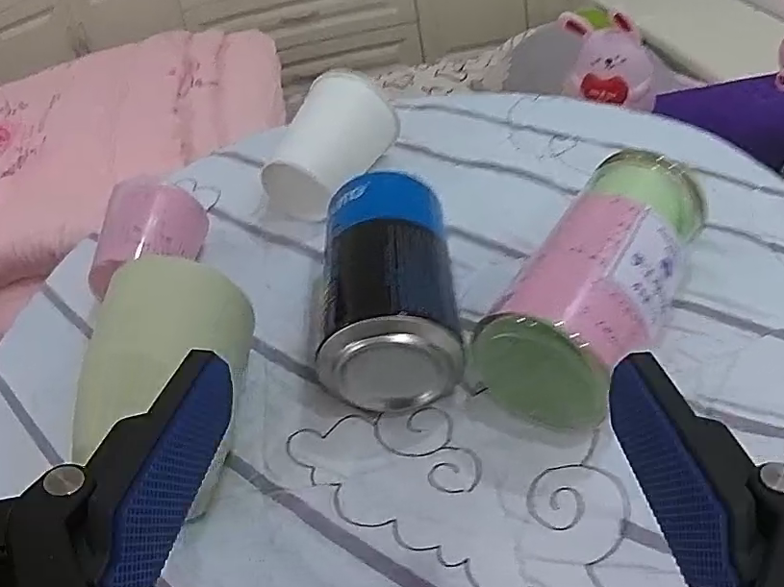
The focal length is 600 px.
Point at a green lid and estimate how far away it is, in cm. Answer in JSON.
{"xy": [533, 370], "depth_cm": 22.4}
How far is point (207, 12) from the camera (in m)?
1.816
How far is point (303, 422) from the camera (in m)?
0.258
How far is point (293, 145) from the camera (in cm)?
36.6
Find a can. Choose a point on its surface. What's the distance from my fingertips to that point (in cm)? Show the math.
Where the fingertips would meet: at (424, 370), depth ~ 12.9 cm
Can: at (393, 353), depth ~ 23.3 cm
Forward = object depth - fingertip depth = 23.3 - 12.9 = 10.4 cm
Right of the fingertips ~ -1.1 cm
Down from the fingertips ~ 2.2 cm
Straight-line distance = sqrt(forward**2 + right**2 + down**2) = sqrt(10.4**2 + (-1.1)**2 + 2.2**2) = 10.7 cm
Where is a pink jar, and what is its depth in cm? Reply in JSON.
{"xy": [153, 218], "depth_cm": 32.3}
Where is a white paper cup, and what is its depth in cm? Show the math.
Pixel: (345, 123)
Edges: (274, 204), (375, 87)
Size in the image = sqrt((375 - 274)**2 + (204 - 87)**2) = 155 px
Physical size ~ 10.3 cm
Depth = focal length * physical size / size in the image = 600 * 10.3 / 155 = 39.9 cm
